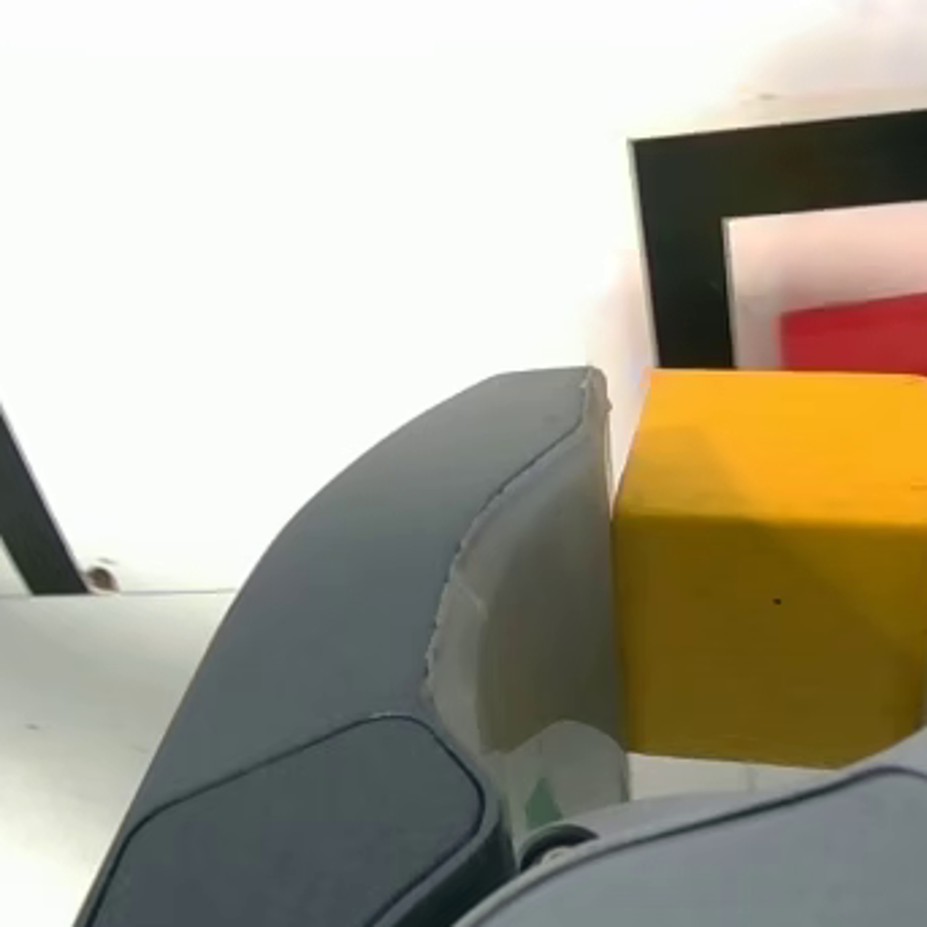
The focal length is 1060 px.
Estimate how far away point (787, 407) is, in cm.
14.0
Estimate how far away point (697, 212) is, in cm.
22.2
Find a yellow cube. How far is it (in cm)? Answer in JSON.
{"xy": [838, 567], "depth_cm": 12.2}
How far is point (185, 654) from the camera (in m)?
0.308
